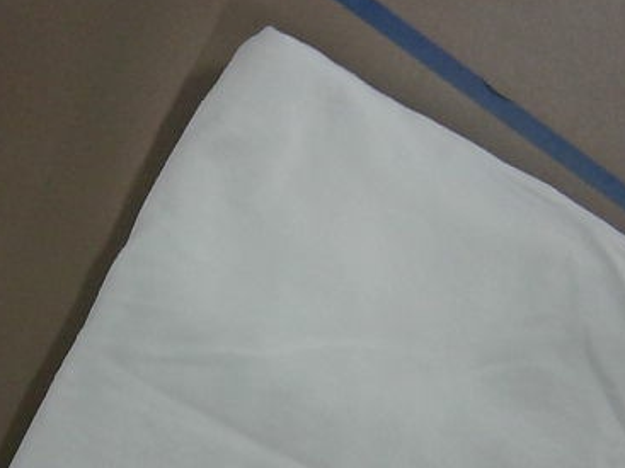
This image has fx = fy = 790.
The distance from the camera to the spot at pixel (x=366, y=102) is 312mm.
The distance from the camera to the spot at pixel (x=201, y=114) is 286mm.
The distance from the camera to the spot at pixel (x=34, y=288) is 269mm.
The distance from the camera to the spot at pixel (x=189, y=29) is 299mm.
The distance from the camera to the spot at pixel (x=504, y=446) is 328mm.
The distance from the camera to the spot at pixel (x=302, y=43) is 314mm.
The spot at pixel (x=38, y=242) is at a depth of 270mm.
